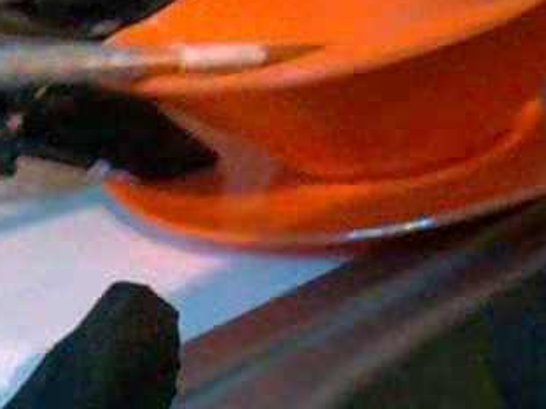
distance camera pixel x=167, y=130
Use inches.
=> 10.6 in
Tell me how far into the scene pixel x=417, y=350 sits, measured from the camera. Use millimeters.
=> 176 mm
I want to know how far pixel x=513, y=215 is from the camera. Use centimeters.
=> 20.6 cm
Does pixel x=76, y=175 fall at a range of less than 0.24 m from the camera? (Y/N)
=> N
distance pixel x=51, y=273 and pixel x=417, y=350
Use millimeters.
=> 129 mm
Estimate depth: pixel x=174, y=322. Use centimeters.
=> 10.3 cm
